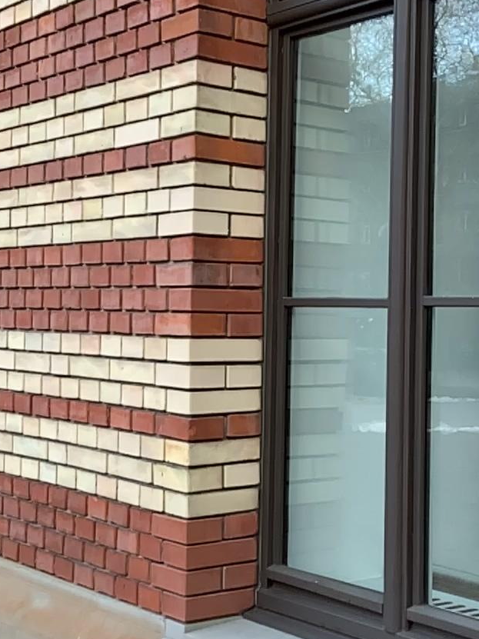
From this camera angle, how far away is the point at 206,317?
133 inches

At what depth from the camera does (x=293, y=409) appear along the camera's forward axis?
3826 millimetres

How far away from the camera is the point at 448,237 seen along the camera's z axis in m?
3.35

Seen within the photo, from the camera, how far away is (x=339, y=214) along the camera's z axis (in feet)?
12.3

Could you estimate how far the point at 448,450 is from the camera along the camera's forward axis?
9.77 feet

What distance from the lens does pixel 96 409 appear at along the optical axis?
3.78 m

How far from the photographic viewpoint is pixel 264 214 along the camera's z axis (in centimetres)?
347

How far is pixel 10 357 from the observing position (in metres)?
4.36
